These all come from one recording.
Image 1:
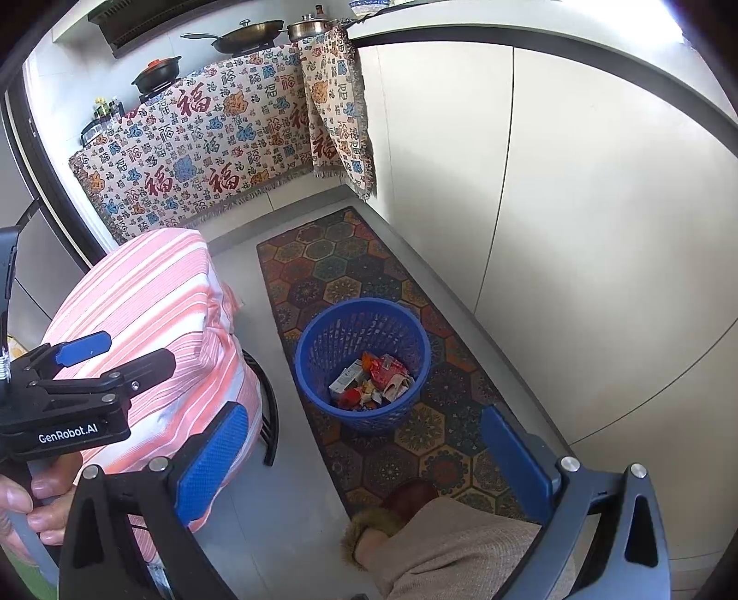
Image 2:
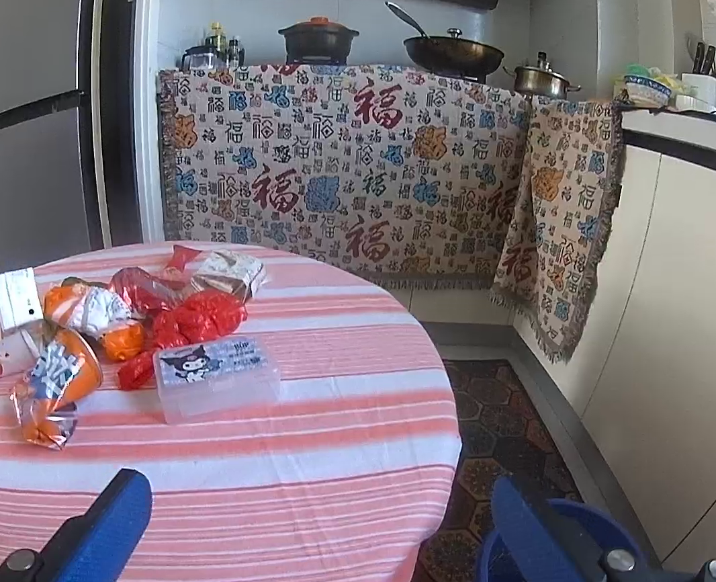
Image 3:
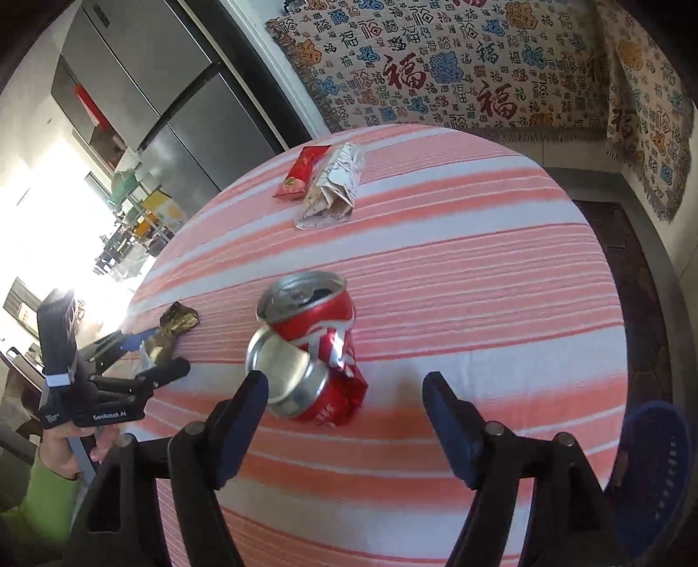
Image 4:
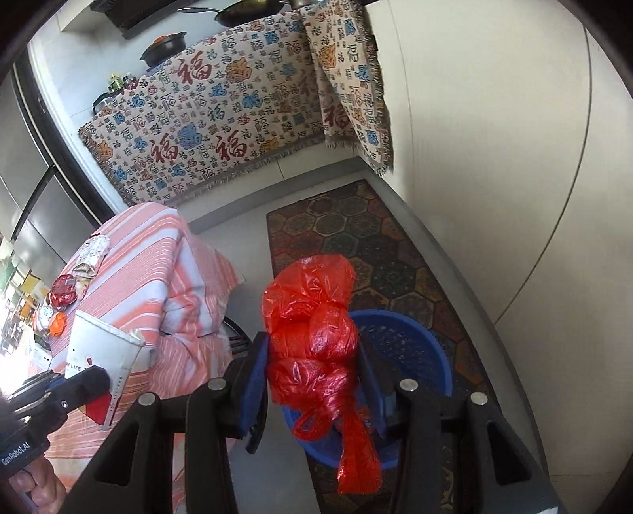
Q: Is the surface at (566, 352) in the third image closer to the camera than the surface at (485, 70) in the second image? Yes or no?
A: yes
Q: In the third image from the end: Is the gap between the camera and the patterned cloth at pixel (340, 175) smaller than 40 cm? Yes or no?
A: no
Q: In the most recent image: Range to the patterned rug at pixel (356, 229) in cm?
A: 84.9 cm
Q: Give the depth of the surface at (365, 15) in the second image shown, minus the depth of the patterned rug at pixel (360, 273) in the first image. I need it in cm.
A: 35.6 cm
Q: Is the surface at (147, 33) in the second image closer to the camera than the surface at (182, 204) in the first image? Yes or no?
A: yes
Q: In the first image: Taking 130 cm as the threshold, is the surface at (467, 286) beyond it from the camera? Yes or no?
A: no
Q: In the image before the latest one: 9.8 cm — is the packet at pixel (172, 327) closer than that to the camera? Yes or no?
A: no
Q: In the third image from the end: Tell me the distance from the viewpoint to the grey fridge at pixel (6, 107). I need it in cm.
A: 76.4 cm
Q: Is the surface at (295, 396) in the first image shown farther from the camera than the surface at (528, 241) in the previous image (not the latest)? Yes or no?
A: yes
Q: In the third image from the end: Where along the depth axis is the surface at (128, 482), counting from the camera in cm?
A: 9.0 cm
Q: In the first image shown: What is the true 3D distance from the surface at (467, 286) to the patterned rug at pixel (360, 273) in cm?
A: 42.2 cm
